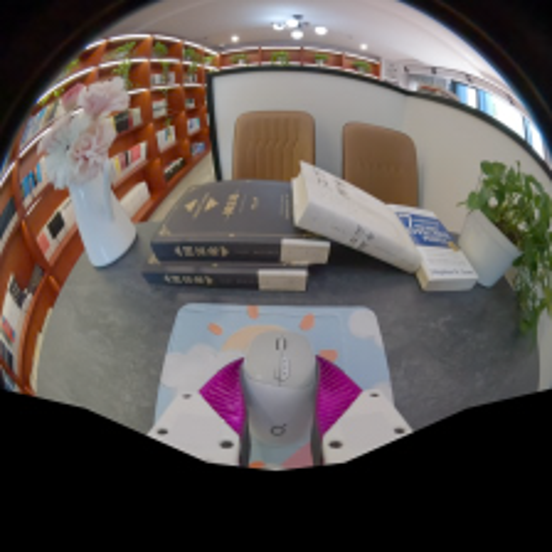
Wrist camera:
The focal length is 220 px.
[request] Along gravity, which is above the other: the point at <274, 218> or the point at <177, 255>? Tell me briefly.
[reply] The point at <274, 218> is higher.
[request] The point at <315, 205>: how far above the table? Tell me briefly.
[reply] Its height is 106 millimetres.
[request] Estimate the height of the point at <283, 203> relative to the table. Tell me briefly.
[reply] It's 67 millimetres up.
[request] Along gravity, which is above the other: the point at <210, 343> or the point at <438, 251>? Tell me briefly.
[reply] The point at <438, 251> is higher.
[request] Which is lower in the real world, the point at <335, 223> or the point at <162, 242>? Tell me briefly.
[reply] The point at <162, 242> is lower.
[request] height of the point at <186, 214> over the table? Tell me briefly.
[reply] It's 69 millimetres up.
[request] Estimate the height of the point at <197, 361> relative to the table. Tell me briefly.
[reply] Its height is 0 millimetres.
